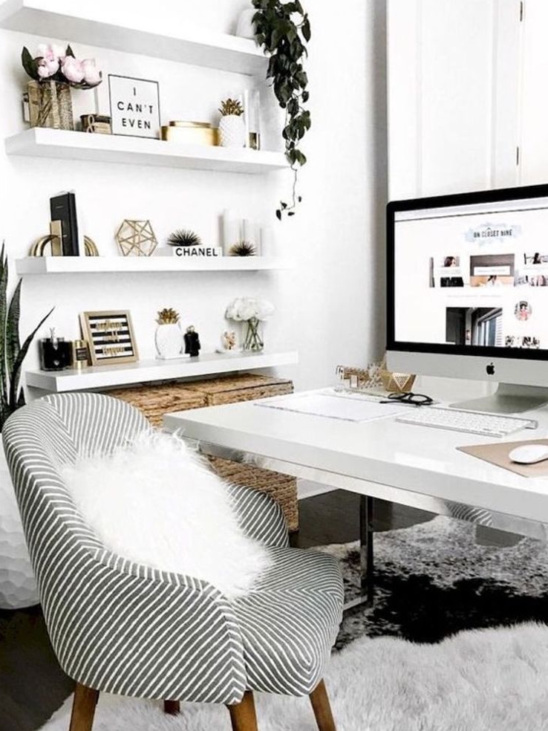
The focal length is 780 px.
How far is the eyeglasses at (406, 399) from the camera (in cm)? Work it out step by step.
Edges: (384, 398), (433, 402)
Physical size ≈ 13.2 cm
Size in the image = √((433 − 384)² + (402 − 398)²) = 49 px
Depth = focal length × physical size / size in the image = 780 × 13.2 / 49 = 210.1 cm
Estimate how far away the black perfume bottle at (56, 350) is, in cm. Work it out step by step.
Edges: (52, 330), (52, 371)
Physical size ≈ 14.9 cm
Size in the image = 371 − 330 = 41 px
Depth = focal length × physical size / size in the image = 780 × 14.9 / 41 = 283.5 cm
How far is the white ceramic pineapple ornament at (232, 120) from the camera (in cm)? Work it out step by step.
Edges: (232, 98), (232, 147)
Physical size ≈ 19.7 cm
Size in the image = 147 − 98 = 49 px
Depth = focal length × physical size / size in the image = 780 × 19.7 / 49 = 313.6 cm
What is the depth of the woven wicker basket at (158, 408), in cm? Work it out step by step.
Edges: (116, 399), (204, 393)
Physical size ≈ 31.9 cm
Size in the image = √((204 − 116)² + (399 − 393)²) = 88 px
Depth = focal length × physical size / size in the image = 780 × 31.9 / 88 = 282.8 cm
